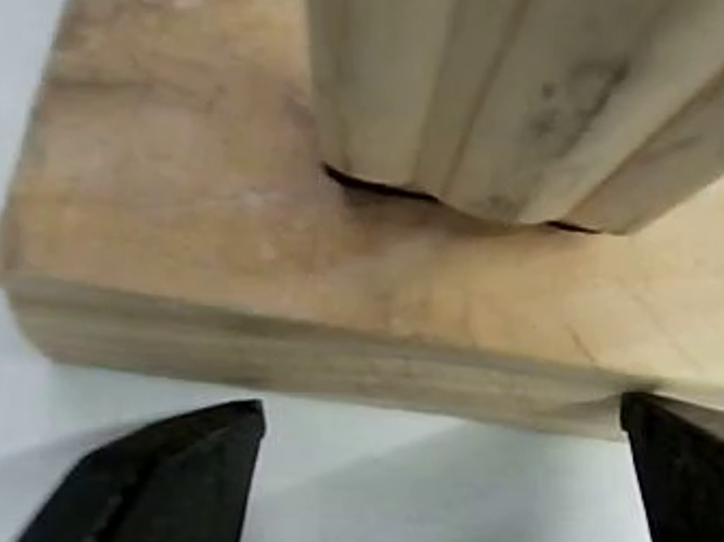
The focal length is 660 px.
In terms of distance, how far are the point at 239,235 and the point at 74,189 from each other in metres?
0.019

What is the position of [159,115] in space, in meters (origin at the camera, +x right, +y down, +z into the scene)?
(-0.026, -0.020, 0.094)

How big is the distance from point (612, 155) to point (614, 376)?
35 mm

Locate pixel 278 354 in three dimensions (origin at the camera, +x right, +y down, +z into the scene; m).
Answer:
(-0.012, 0.012, 0.096)

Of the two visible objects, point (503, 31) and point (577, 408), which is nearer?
point (503, 31)

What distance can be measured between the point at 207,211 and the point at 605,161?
50 mm

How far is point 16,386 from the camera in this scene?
4.29 inches

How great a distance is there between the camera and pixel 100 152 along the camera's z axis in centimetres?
9.0

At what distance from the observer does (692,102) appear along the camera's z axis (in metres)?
0.060

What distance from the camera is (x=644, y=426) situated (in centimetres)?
8.3

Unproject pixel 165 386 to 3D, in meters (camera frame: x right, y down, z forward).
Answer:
(-0.031, 0.019, 0.108)

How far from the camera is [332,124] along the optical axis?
0.081m

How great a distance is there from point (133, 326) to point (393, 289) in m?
0.034

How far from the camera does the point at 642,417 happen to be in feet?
0.274

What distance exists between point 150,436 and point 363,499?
0.040m

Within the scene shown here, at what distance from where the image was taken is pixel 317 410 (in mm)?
110

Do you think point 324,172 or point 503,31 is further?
point 324,172

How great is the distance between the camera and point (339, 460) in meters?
0.106

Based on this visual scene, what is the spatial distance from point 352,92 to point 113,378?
0.214ft

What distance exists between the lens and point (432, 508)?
104mm

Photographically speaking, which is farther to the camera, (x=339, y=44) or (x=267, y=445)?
(x=267, y=445)
